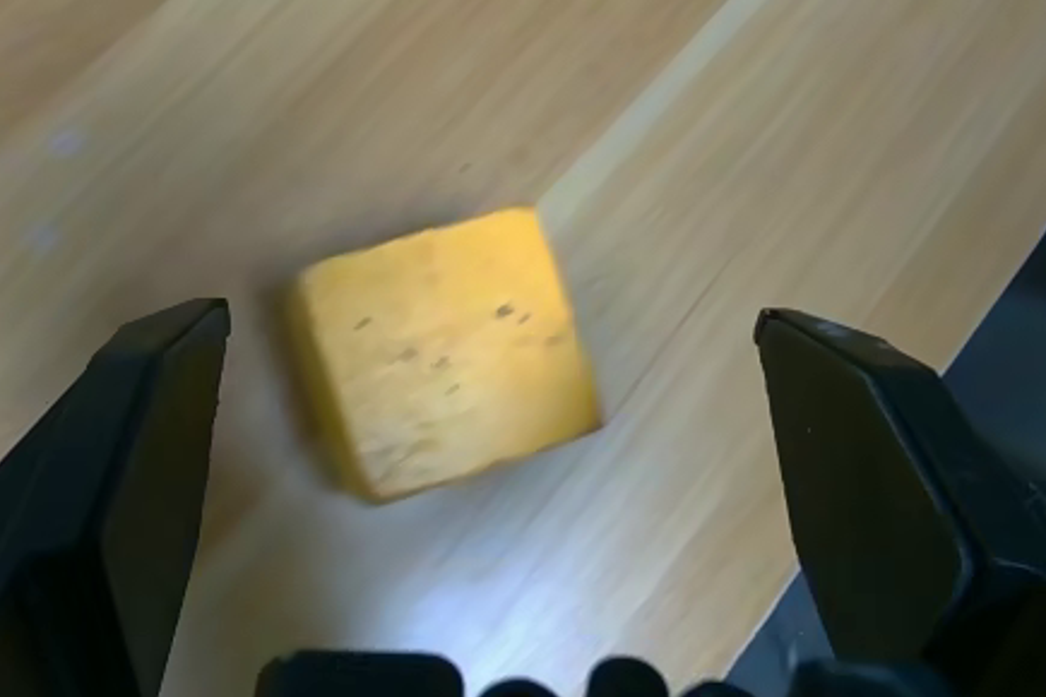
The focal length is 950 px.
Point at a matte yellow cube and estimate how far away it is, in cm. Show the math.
Pixel: (441, 349)
Endpoints: (403, 240), (479, 470)
Span in pixels = √((479 − 403)² + (470 − 240)²) = 242 px
Physical span ≈ 3.8 cm
Distance = focal length × physical span / span in pixels = 950 × 3.8 / 242 = 14.9 cm
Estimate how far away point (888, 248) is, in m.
0.207
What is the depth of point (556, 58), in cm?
19.9
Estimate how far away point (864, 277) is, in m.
0.204
